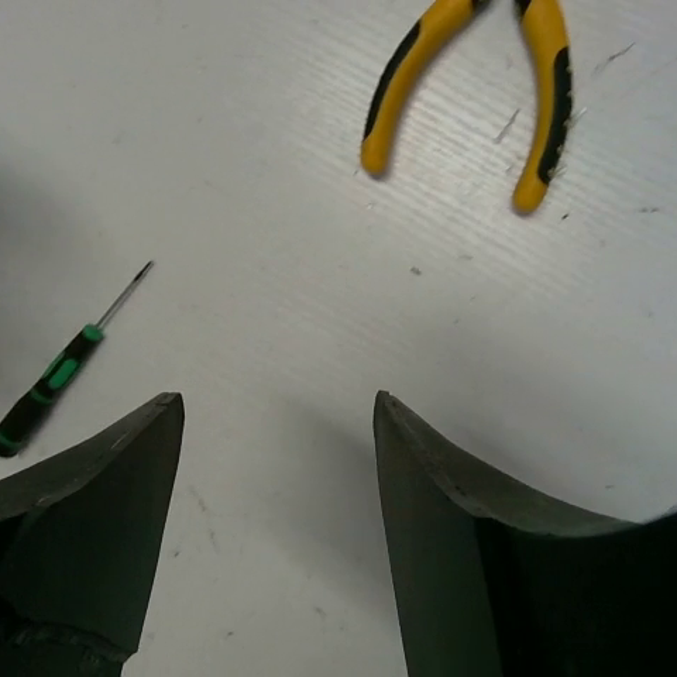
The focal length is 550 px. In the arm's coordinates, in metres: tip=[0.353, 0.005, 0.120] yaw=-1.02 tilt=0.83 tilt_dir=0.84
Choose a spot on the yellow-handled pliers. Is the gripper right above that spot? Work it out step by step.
Yellow-handled pliers: at (552, 62)
Where the gripper would land: (358, 360)
Gap right in the image ≈ 0.075 m
Gap up in the image ≈ 0.117 m
Image right, in the arm's axes = (cos(yaw), sin(yaw)) = (cos(-1.02), sin(-1.02)) = (0.523, -0.852)
Image up, in the arm's axes = (-sin(yaw), cos(yaw)) = (0.852, 0.523)
Move = gap right × image right + gap up × image up = 0.075 × (0.523, -0.852) + 0.117 × (0.852, 0.523) = (0.139, -0.003) m
New position = tip + move = (0.353, 0.005) + (0.139, -0.003) = (0.492, 0.002) m
Length of the move = √(0.139² + (-0.003)²) = 0.139 m
Lined up (within 0.02 m)? 0.139 ≥ 0.02, so no
